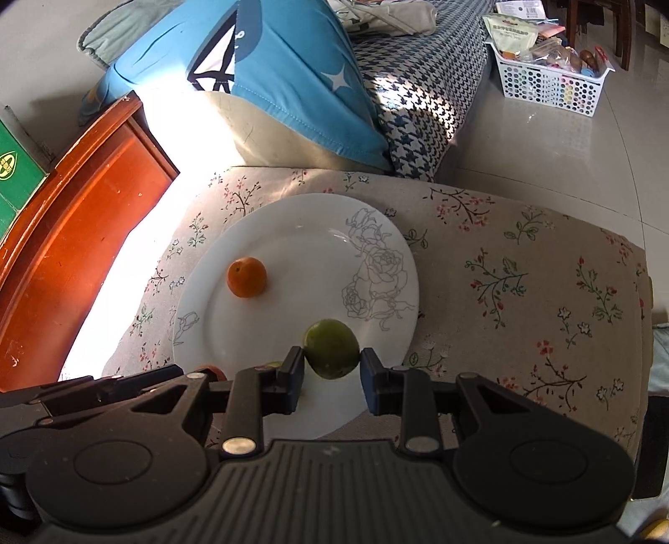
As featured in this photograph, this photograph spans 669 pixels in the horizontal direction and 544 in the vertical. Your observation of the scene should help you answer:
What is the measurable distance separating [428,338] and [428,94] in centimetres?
38.9

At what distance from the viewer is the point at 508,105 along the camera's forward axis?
794 mm

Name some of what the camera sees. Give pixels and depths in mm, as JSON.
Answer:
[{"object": "green fruit", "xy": [331, 348], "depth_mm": 143}, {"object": "plate", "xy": [293, 234], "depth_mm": 261}]

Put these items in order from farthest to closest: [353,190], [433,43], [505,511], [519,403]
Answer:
[433,43]
[353,190]
[519,403]
[505,511]

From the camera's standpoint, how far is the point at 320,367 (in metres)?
0.144

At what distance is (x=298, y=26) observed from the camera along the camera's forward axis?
0.176 m

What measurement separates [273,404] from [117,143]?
427mm

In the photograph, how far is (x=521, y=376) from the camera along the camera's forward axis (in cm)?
15.5

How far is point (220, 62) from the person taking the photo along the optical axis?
0.715 feet

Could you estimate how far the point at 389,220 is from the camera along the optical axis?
8.76 inches

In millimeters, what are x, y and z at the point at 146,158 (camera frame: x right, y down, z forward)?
(-270, -180, 375)

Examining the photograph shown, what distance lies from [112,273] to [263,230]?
0.867ft

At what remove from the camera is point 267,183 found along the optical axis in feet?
1.019

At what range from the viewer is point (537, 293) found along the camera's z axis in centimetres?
17.5

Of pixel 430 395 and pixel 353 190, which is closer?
pixel 430 395

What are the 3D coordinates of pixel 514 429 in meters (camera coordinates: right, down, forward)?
(0.041, 0.033, 0.054)

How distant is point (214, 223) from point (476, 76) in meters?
0.735

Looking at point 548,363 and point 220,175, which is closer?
point 548,363
